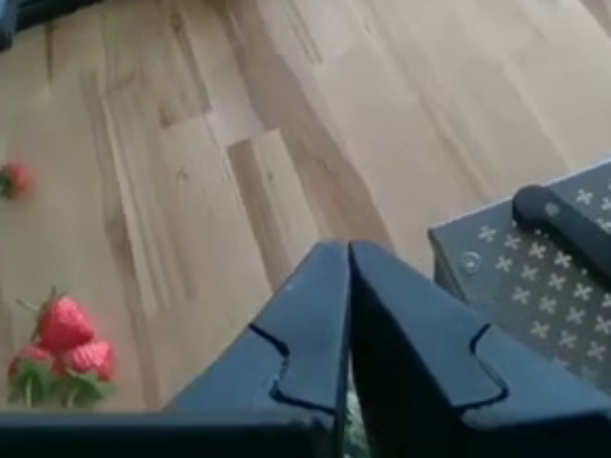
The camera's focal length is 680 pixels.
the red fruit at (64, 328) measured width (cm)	3.8
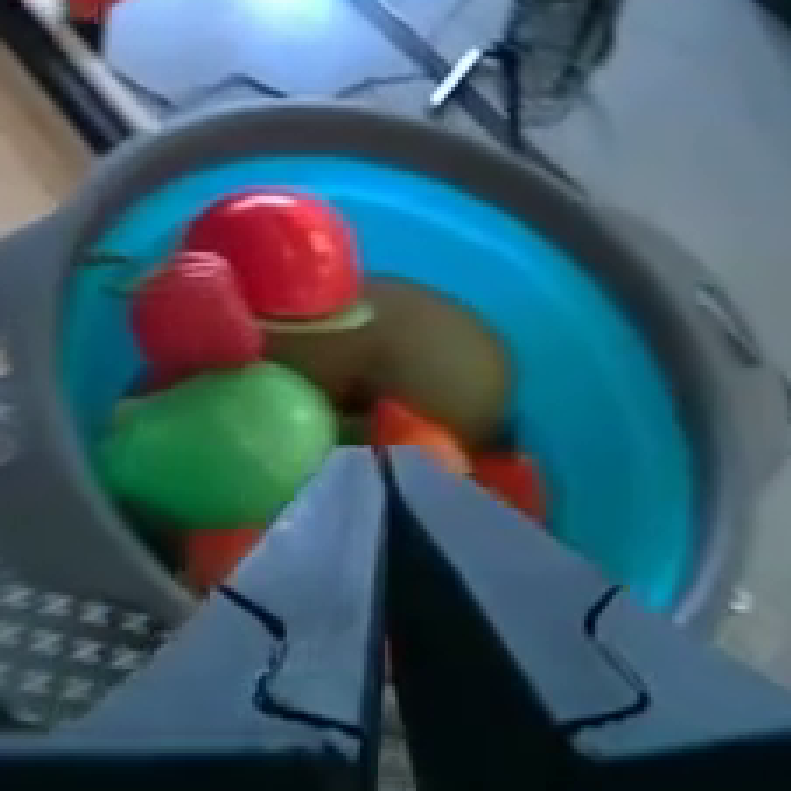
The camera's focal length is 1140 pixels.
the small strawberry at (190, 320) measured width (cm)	2.8
